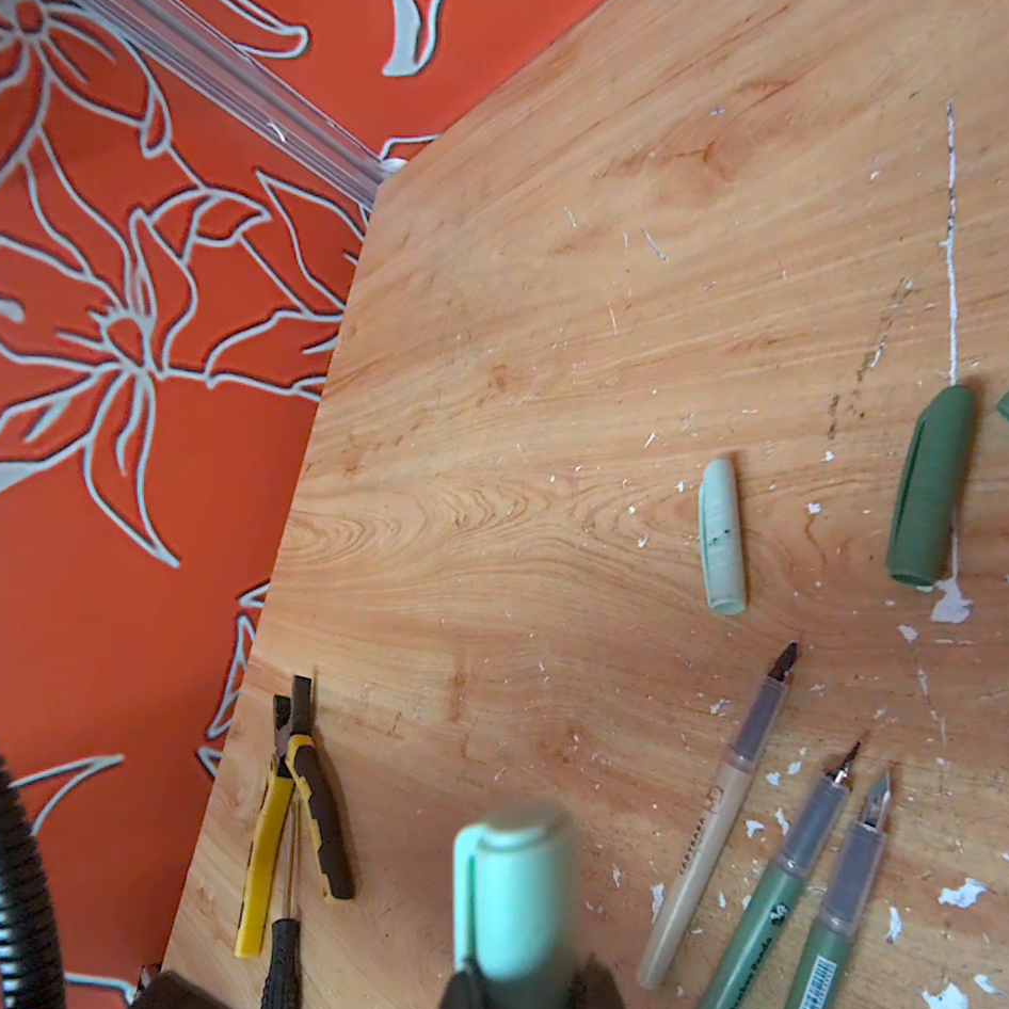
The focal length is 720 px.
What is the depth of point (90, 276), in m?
0.595
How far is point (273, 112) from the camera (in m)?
0.666
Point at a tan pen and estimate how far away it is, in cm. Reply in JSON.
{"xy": [736, 771], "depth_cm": 24.3}
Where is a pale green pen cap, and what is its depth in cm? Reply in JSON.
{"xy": [721, 487], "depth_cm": 27.9}
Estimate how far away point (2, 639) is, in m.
0.564
